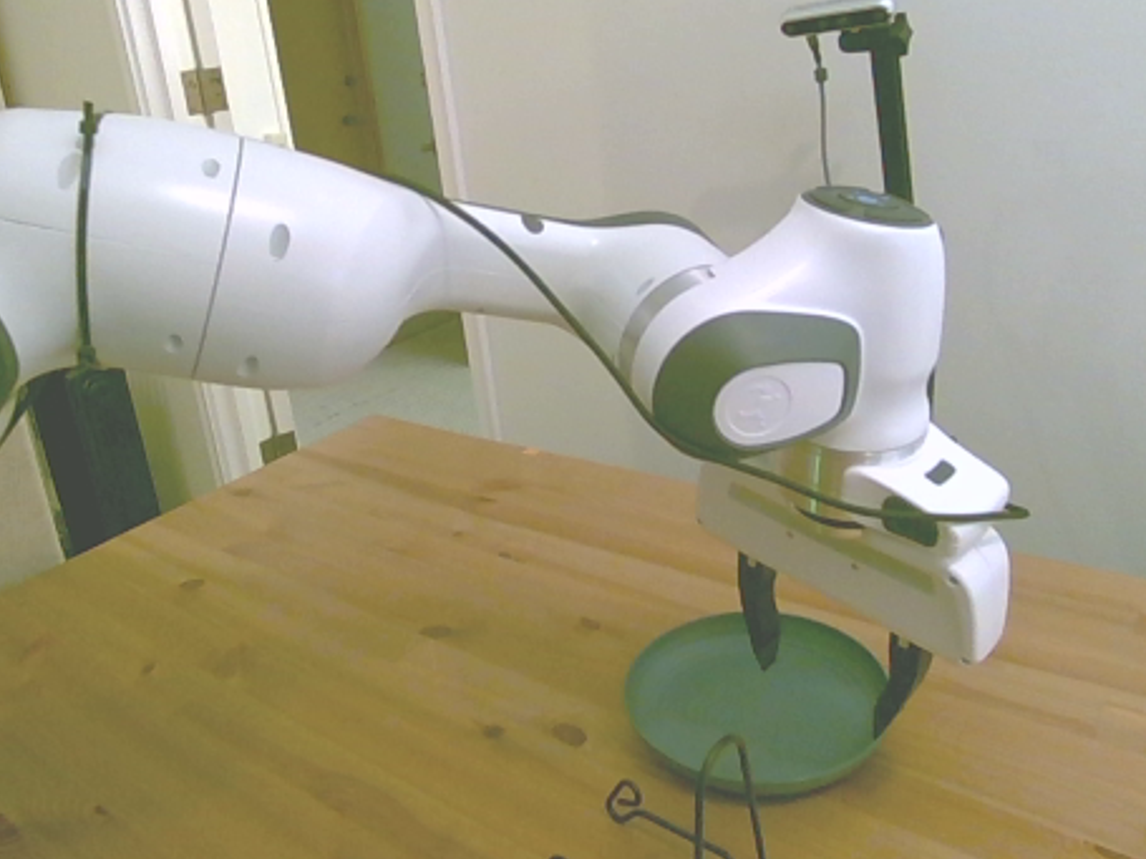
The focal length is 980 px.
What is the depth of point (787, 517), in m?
0.608
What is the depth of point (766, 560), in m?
0.640
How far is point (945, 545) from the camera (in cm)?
50.9
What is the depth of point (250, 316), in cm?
38.2
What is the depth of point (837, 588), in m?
0.592
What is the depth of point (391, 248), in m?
0.415
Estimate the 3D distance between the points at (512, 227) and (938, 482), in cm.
26.6
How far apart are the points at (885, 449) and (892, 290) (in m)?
0.093
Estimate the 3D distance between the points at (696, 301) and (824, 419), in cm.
8.7
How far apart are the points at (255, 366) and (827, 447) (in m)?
0.309
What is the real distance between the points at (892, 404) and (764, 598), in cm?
19.8
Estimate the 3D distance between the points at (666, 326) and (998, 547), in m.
0.225
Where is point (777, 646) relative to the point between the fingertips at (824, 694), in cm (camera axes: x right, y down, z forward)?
-2.6, -2.4, 2.4
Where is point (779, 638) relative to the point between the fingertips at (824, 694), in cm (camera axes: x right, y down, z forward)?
-2.4, -2.9, 2.3
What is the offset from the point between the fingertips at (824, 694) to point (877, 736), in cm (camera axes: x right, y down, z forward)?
2.1, 1.2, -3.8
